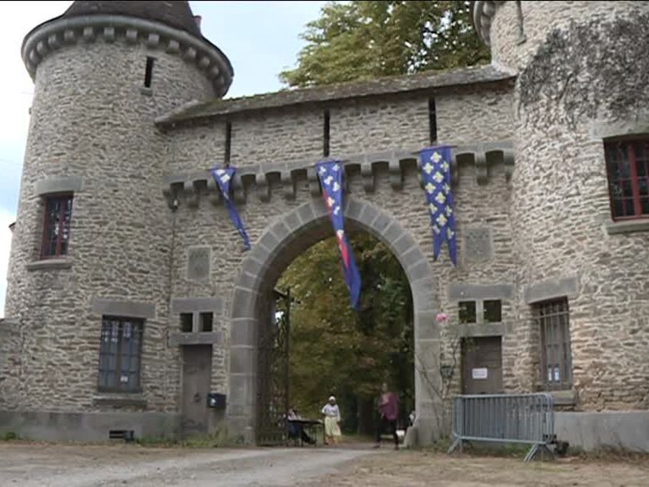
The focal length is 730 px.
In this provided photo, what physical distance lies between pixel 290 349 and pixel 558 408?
341 inches

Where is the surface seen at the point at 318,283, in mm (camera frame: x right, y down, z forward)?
(-162, 1029, 18987)

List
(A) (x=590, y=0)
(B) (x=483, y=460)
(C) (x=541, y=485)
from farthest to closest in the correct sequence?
1. (A) (x=590, y=0)
2. (B) (x=483, y=460)
3. (C) (x=541, y=485)

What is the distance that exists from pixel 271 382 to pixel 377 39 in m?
9.79

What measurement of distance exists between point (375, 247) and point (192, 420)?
6459 millimetres

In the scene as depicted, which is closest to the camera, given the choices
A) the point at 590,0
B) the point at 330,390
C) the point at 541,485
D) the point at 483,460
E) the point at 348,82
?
the point at 541,485

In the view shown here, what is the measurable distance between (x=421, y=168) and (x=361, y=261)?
6.58m

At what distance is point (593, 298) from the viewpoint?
10445 millimetres

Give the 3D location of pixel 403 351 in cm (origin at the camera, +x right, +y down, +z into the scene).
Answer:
(210, 286, 1932)

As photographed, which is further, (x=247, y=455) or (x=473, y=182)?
(x=473, y=182)

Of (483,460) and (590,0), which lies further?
(590,0)

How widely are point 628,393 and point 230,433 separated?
667 centimetres

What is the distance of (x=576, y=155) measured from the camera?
11110 mm

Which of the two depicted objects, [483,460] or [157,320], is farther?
[157,320]

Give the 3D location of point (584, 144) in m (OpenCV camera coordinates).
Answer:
(3.95, -1.51, 11.08)

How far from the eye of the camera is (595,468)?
8305mm

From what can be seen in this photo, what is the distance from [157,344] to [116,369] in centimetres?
85

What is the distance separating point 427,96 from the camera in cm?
1305

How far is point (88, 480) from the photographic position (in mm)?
6894

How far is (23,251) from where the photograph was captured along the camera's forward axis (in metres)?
13.8

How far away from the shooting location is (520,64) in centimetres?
1237

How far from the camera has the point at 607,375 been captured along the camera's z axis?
33.2 feet

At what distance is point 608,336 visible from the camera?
10.2 m
